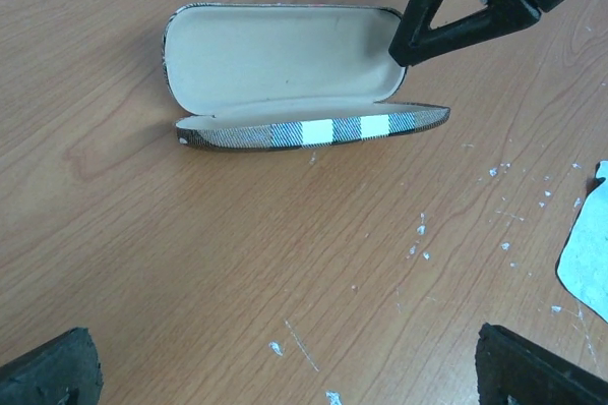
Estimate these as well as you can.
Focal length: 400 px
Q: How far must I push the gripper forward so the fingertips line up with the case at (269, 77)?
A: 0.187 metres
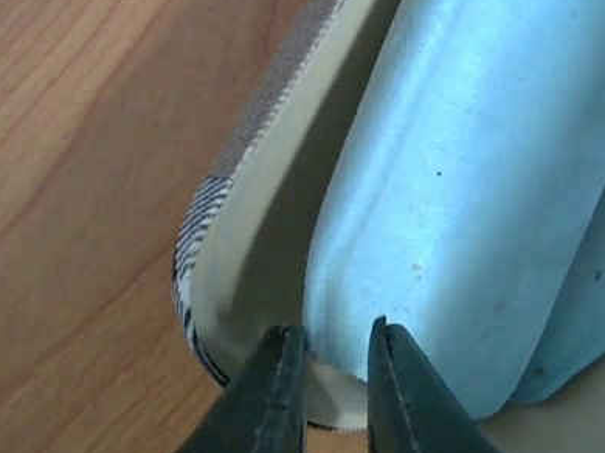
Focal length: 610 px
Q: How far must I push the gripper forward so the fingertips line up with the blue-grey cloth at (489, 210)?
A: 0.030 metres
